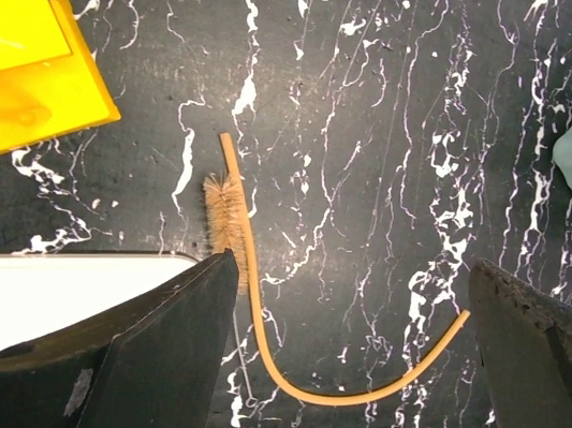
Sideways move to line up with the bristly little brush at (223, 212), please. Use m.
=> 0.093 metres to the left.
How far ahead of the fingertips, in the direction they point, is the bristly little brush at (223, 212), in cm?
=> 12.7 centimetres.
